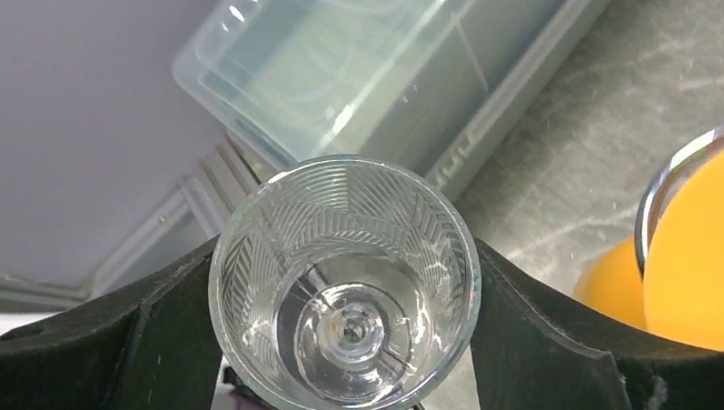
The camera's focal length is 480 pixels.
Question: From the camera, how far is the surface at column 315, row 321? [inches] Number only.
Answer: 5.4

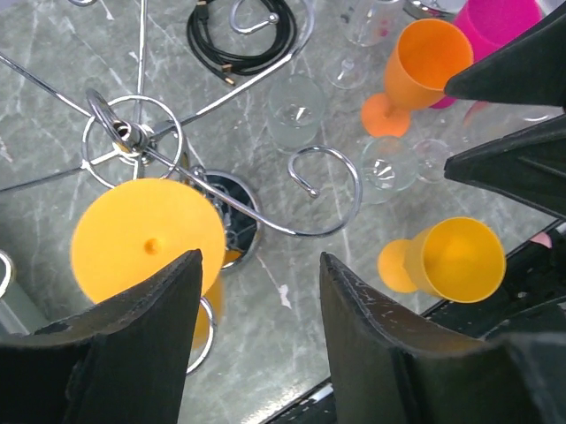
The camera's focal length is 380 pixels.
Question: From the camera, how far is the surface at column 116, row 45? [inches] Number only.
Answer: 22.2

